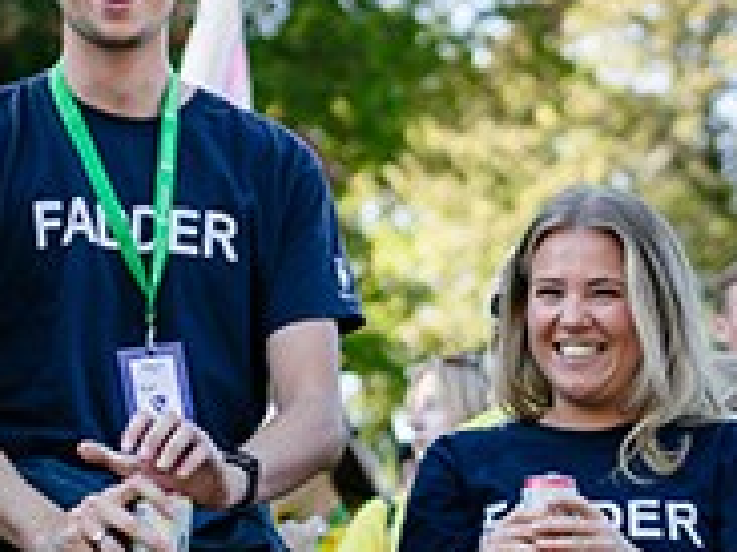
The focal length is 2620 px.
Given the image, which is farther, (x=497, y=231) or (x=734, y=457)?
(x=497, y=231)

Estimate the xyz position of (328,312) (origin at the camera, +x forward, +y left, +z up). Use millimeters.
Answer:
(4801, 74, -66)

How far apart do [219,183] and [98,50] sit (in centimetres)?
33

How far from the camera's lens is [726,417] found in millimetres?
5432

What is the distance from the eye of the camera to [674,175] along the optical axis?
120 feet

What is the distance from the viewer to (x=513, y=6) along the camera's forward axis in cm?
1825

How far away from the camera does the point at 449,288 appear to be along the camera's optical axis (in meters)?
34.8

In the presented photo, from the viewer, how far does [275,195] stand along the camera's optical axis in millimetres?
4850

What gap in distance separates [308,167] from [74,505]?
2.97ft

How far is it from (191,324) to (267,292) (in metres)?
0.20

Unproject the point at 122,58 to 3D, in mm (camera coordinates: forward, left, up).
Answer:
(4750, 446, 394)

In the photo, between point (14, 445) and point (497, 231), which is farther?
point (497, 231)

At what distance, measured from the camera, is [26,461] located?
14.8 feet

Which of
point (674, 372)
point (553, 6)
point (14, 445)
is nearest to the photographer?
point (14, 445)

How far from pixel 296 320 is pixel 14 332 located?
524 mm

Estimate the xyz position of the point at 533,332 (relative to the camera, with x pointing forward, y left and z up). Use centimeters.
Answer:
(550, -35, -12)

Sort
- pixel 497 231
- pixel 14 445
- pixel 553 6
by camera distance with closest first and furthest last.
pixel 14 445
pixel 553 6
pixel 497 231

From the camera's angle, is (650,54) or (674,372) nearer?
(674,372)

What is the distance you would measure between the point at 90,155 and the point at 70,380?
0.42m

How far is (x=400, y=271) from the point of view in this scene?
3428 cm

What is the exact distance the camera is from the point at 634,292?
5.39 meters

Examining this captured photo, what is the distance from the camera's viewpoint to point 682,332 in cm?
541

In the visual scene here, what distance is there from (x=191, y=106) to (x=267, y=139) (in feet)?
0.52
